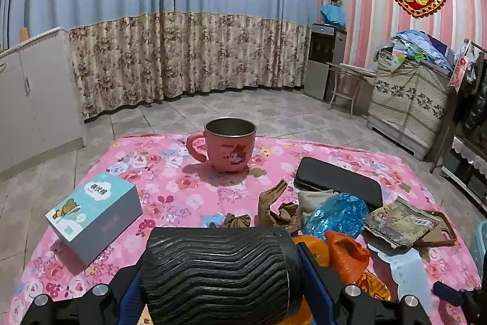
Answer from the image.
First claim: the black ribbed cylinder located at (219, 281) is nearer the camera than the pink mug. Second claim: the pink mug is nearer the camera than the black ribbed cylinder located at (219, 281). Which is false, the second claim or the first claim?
the second claim
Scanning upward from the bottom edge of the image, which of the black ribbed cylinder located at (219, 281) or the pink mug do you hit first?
the black ribbed cylinder
